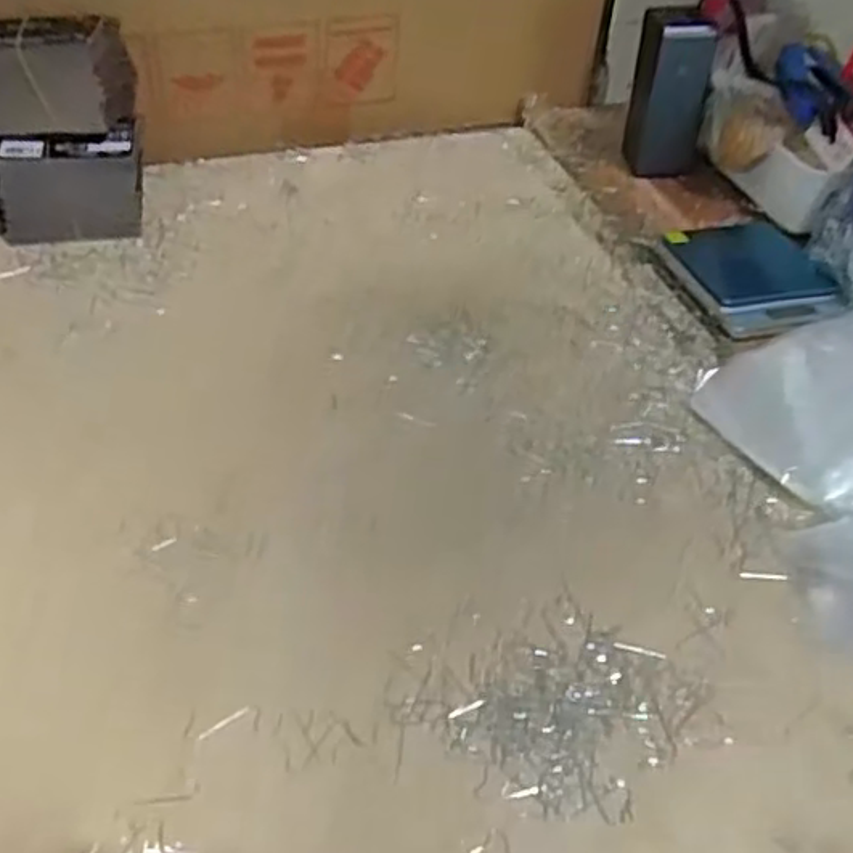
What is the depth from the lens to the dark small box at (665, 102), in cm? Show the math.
Edge pixels: (684, 6), (655, 178)
Actual span across the line of sight ≈ 14.8 cm
Span in the image = sqrt((684 - 655)^2 + (178 - 6)^2) = 174 px
Focal length ≈ 950 px
Depth = focal length * actual span / span in the image = 950 * 14.8 / 174 = 80.8 cm
